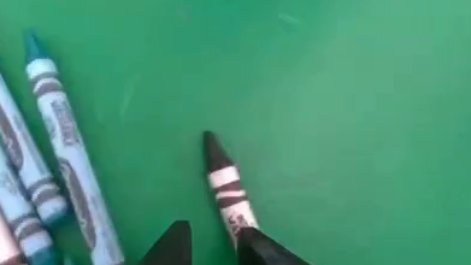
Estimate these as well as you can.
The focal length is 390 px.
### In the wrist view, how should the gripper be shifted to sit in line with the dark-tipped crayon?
0.1 in right; 0.4 in up

